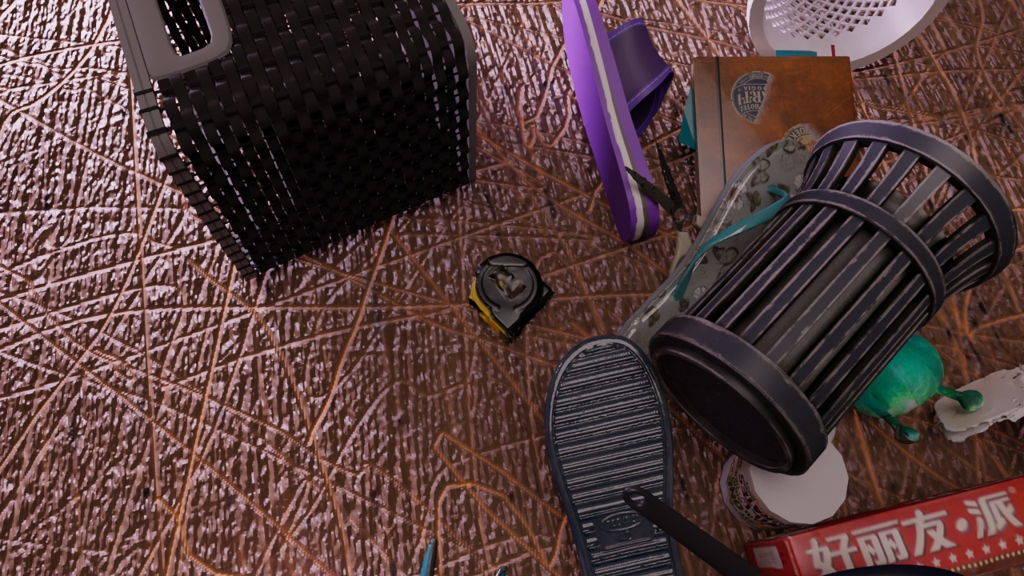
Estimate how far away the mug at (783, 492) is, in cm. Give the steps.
Endpoints: (722, 496), (848, 478)
Physical size ≈ 10.6 cm
Apparent size = √((848 − 722)² + (496 − 478)²) = 127 px
Focal length ≈ 730 px
Depth = focal length × physical size ÷ apparent size = 730 × 10.6 ÷ 127 = 60.9 cm
